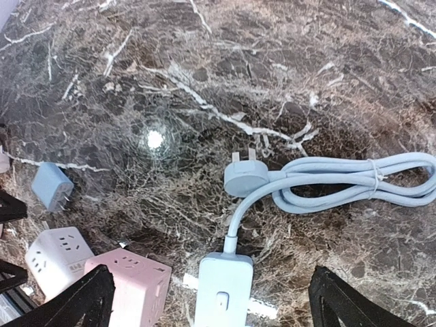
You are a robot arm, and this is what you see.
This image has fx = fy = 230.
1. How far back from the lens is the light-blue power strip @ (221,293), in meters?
about 0.170 meters
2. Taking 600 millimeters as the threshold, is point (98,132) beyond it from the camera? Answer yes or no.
no
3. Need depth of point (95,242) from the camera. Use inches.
about 8.9 inches
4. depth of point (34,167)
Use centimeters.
about 25.8 centimeters
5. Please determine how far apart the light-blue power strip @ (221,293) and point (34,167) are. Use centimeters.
about 28.4 centimeters
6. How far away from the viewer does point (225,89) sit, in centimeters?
about 22.1 centimeters
